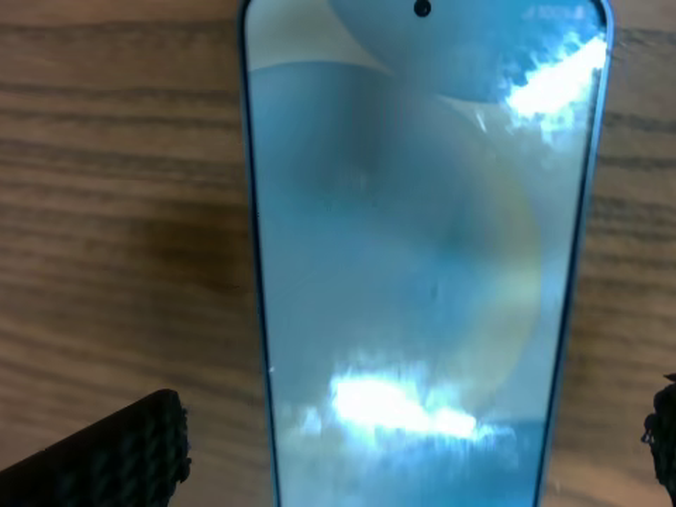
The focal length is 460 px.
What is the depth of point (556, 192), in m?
0.109
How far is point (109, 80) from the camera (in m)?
0.104
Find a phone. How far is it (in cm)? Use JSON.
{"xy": [423, 103], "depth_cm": 10.0}
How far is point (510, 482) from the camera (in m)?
0.132
